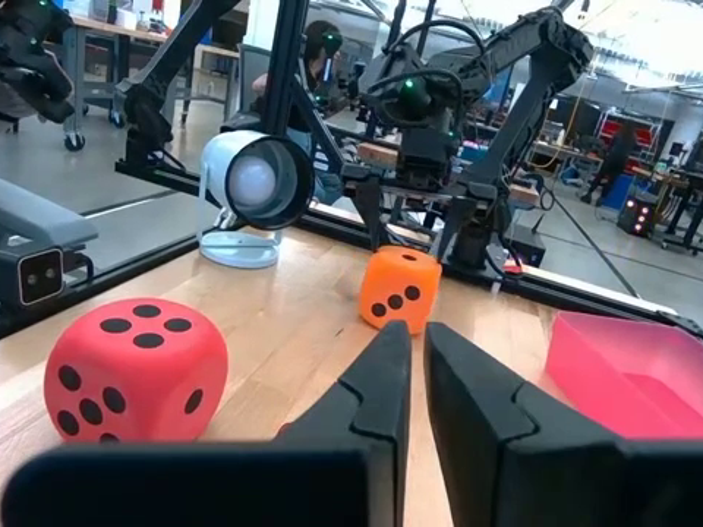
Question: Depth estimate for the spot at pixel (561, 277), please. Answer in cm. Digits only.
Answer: 81.0

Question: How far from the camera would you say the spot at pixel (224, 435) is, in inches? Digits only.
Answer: 13.5

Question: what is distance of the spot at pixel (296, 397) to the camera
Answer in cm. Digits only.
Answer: 40.1

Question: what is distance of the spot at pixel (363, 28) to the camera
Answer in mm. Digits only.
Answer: 3747

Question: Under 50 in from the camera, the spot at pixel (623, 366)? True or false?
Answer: true

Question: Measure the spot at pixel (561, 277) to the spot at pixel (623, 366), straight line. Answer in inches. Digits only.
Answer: 10.9

